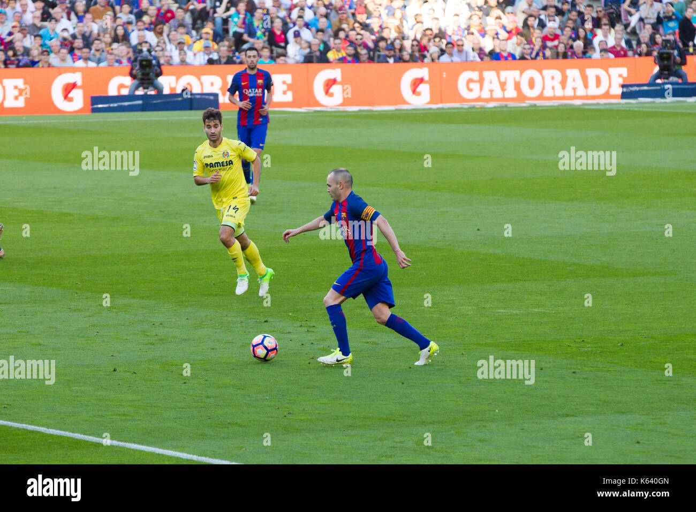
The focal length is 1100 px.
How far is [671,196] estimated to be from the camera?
61.1 ft

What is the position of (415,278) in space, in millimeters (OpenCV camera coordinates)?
(795, 267, 12938)

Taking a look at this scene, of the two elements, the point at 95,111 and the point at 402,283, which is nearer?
the point at 402,283

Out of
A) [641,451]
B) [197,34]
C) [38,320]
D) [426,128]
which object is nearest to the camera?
[641,451]

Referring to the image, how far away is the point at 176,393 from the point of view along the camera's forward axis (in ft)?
28.2

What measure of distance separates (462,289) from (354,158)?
36.4ft

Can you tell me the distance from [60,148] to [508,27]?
1881cm

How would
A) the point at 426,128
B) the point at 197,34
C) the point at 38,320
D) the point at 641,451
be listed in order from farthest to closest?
the point at 197,34 > the point at 426,128 > the point at 38,320 > the point at 641,451

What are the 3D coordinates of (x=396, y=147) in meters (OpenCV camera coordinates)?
(1.09, -2.45, 24.81)

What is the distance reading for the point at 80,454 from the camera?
7.15m

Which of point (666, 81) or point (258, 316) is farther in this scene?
point (666, 81)

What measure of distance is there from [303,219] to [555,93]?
2122cm

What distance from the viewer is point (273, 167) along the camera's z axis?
22.3 metres

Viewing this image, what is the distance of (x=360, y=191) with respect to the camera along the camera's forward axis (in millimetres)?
19219

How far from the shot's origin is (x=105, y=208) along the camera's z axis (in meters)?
17.9

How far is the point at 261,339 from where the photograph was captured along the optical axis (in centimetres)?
953

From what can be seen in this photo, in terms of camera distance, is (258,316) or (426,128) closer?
(258,316)

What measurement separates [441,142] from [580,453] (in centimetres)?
1883

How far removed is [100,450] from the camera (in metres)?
7.24

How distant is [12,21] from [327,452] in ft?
91.6

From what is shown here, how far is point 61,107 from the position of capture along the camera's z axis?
31406 mm

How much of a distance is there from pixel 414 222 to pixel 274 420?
8948 mm

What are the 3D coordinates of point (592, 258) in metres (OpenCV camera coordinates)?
(3.08, 0.04, 13.91)
